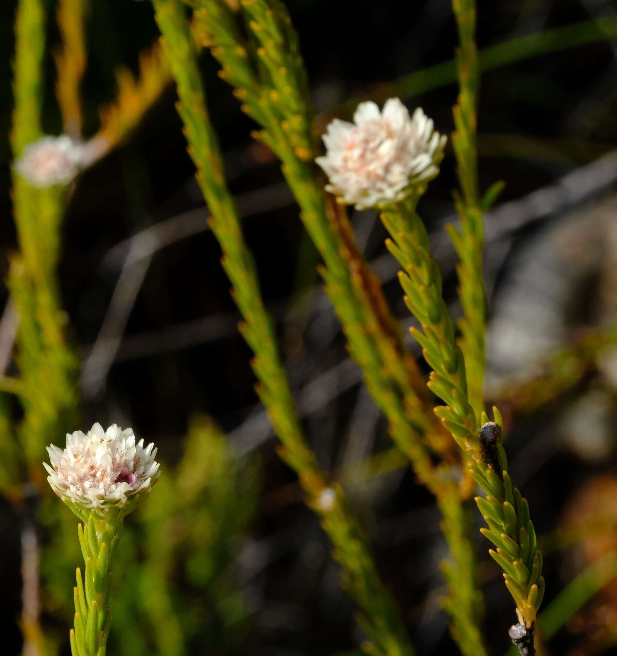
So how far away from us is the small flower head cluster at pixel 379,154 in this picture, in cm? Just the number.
11.8
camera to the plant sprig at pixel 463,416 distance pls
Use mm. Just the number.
111
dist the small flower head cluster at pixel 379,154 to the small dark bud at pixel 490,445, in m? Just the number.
0.037
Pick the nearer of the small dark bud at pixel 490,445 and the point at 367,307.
small dark bud at pixel 490,445
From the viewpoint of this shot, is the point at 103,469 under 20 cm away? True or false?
true
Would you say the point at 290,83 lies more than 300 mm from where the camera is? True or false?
false
